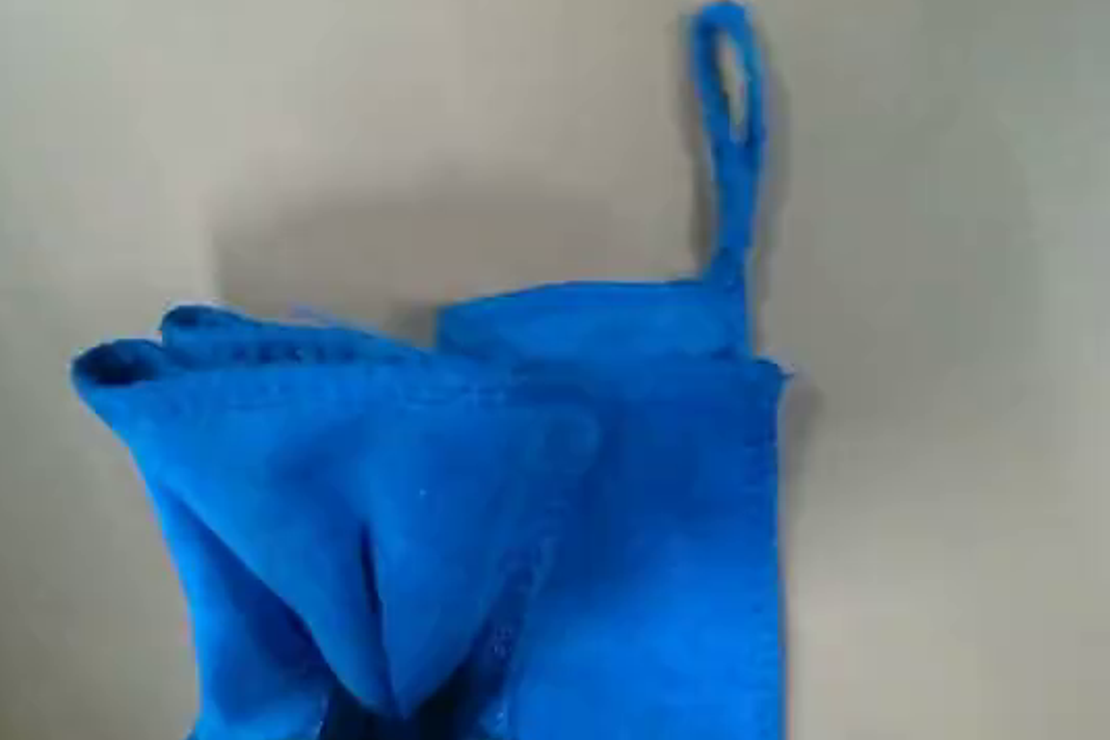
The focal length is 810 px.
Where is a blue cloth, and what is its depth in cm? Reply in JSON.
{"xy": [524, 508], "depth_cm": 13.5}
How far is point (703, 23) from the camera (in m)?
0.133
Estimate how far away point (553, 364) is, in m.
0.143
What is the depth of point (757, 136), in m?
0.136
